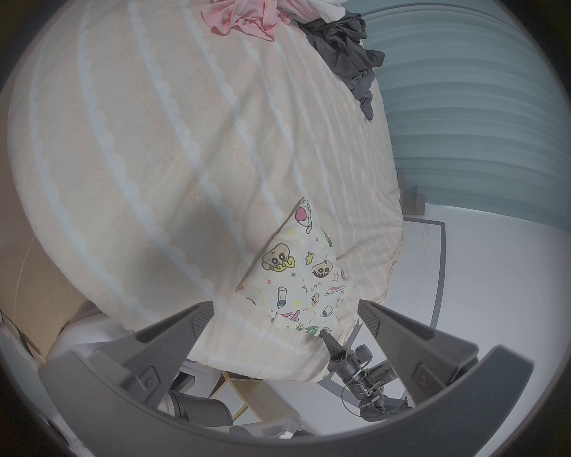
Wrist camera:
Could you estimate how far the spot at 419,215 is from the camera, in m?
1.153 m
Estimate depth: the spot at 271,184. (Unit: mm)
228 mm
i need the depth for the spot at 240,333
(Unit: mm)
220 mm
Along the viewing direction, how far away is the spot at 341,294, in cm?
37.5 cm
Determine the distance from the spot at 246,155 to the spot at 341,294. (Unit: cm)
38.5 cm
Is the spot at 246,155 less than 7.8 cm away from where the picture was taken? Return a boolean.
False
